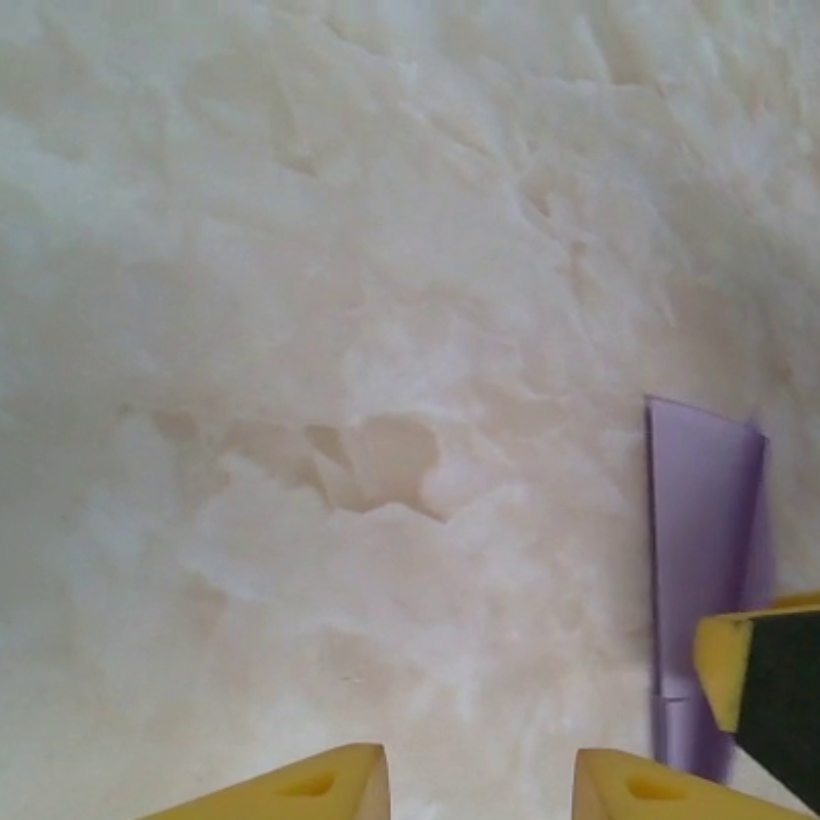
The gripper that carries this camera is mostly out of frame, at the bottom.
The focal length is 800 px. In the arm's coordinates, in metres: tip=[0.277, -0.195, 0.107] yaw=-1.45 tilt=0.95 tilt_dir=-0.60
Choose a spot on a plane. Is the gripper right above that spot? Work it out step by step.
Plane: at (711, 530)
Spot straight below the gripper: (164, 728)
Error right in the image ≈ 0.196 m
Error up in the image ≈ 0.062 m
Image right, in the arm's axes = (cos(yaw), sin(yaw)) = (cos(-1.45), sin(-1.45)) = (0.121, -0.993)
Image up, in the arm's axes = (-sin(yaw), cos(yaw)) = (0.993, 0.121)
Move = error right · image right + error up · image up = 0.196 · (0.121, -0.993) + 0.062 · (0.993, 0.121) = (0.085, -0.187) m
Target = tip + move = (0.277, -0.195) + (0.085, -0.187) = (0.362, -0.382) m
Length of the move = √(0.085² + (-0.187)²) = 0.205 m
Lined up (within 0.02 m)? 0.205 ≥ 0.02, so no
